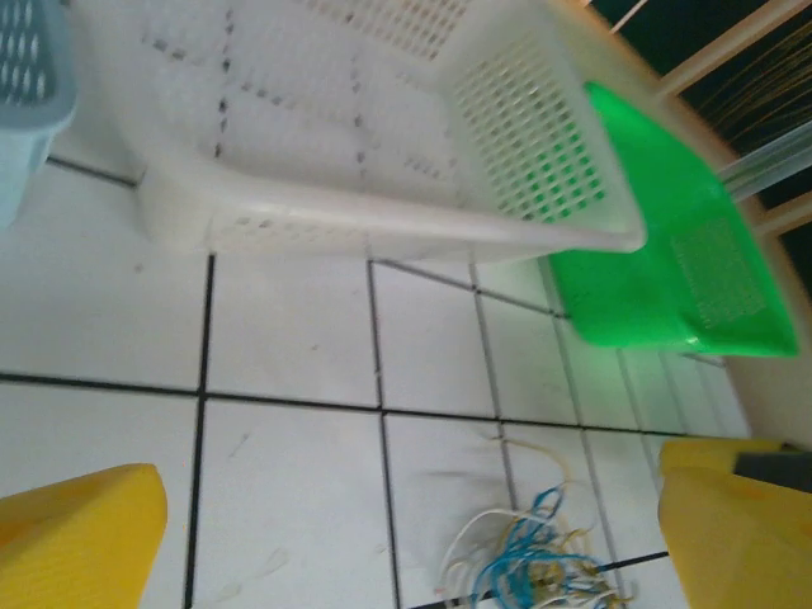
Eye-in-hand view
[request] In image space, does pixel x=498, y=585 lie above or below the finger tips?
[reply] below
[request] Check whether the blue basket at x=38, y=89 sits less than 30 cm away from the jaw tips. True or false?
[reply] true
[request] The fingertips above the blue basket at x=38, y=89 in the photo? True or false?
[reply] false
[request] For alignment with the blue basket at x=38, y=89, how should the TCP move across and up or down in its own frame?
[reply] left 11.7 cm and up 6.4 cm
